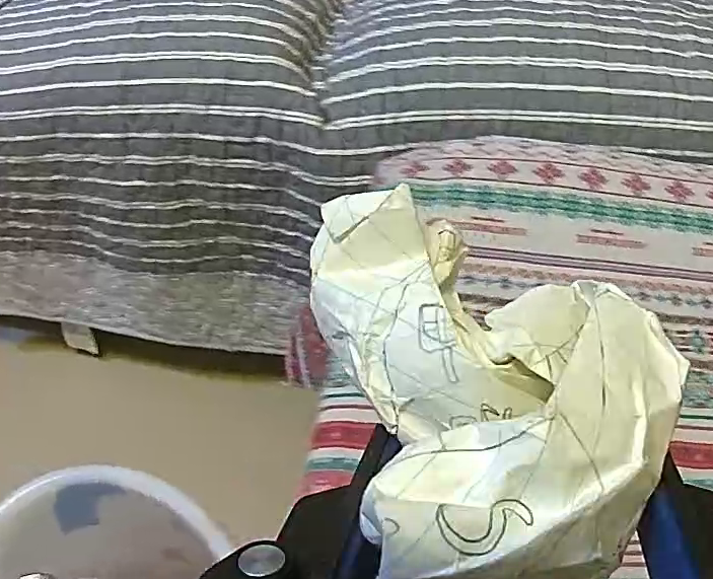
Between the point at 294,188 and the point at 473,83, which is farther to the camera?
the point at 294,188

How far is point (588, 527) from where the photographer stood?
0.273ft

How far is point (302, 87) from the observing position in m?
0.44

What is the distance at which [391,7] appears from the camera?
47.9cm

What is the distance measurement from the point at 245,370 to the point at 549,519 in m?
0.64

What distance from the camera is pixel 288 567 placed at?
80 millimetres

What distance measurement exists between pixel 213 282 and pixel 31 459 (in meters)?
0.34

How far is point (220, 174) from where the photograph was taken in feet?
1.57

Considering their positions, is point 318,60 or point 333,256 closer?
point 333,256

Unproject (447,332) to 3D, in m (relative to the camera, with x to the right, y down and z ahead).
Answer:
(0.015, 0.007, 0.102)

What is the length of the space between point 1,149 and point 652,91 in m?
0.56

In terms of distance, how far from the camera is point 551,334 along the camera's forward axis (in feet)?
0.36

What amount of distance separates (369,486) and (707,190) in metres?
0.35

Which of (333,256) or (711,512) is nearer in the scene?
(711,512)

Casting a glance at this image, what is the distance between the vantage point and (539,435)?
85 mm

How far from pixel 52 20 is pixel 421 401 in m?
0.57

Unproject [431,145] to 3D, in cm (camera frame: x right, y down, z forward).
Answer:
(4.9, -9.8, 41.8)

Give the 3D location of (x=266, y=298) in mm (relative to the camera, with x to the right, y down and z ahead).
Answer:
(-83, 8, 569)

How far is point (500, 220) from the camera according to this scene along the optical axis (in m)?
0.35

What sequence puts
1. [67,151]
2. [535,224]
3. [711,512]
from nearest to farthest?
1. [711,512]
2. [535,224]
3. [67,151]

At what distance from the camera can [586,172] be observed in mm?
367

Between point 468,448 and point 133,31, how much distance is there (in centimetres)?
49.3

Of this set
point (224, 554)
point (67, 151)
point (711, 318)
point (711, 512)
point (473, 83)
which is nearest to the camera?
point (711, 512)
